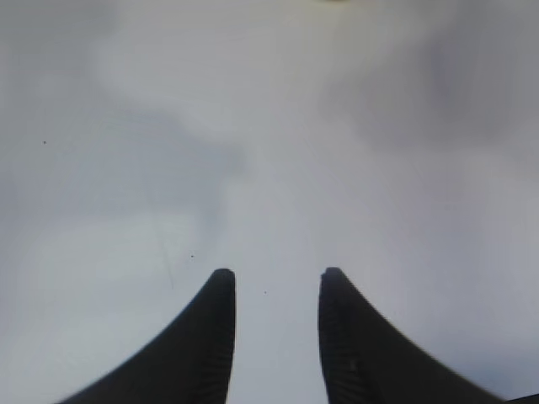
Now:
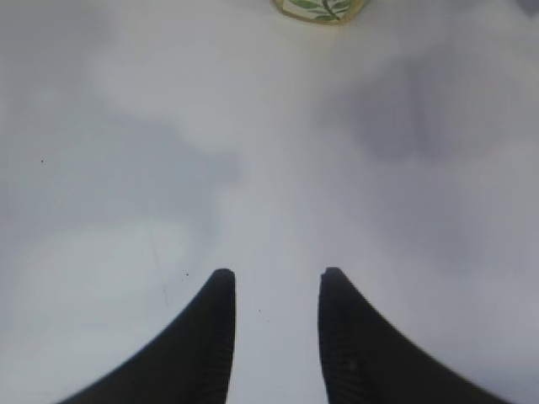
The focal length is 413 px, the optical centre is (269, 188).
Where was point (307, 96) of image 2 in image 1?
[315, 79]
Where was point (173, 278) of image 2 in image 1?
[178, 266]
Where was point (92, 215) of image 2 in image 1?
[95, 202]
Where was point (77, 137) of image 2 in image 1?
[78, 122]
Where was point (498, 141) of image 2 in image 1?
[513, 125]
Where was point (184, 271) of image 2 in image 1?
[190, 259]
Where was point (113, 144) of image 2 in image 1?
[115, 129]
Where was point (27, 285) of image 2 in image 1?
[31, 273]
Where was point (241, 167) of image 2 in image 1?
[247, 152]
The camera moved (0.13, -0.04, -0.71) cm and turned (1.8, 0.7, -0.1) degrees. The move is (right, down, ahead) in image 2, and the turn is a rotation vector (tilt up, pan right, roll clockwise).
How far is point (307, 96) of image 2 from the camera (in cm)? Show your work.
Match in image 1: (315, 79)
Lens distortion: small
Corrected for the turn = (315, 79) rotated by (-1.8, -0.7, 0.1) degrees = (310, 93)
Shift in x = 310 - 307 = 3 px, too small to triangulate
Estimated depth ≈ 27.3 cm
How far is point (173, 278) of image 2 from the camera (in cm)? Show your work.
Match in image 1: (178, 266)
Lens distortion: small
Corrected for the turn = (178, 266) rotated by (-1.8, -0.7, 0.1) degrees = (172, 280)
Shift in y = 280 - 278 = 2 px, too small to triangulate
Estimated depth ≈ 26.7 cm
